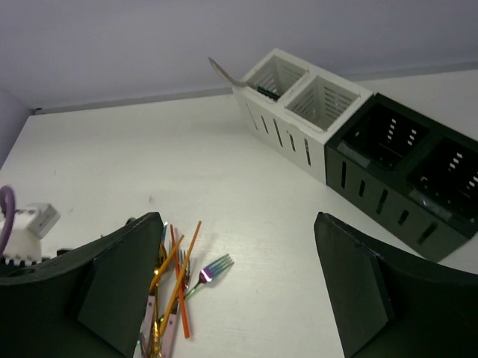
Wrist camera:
Q1. If the camera turned away from the black caddy at (x=403, y=175) by mistake, from which edge of the view would the black caddy at (x=403, y=175) leave, left or right?
A1. right

Q2. A box must be placed so both the black caddy at (x=403, y=175) and the iridescent fork at (x=213, y=268) are to its left in the image. Which one should it sit just beside, the iridescent fork at (x=213, y=268) or the black caddy at (x=403, y=175)?
A2. the black caddy

Q3. A graduated filter darkens the photo progressively toward its bottom edge. Which of the iridescent fork at (x=213, y=268) or the black caddy at (x=403, y=175) gets darkened more?
A3. the iridescent fork

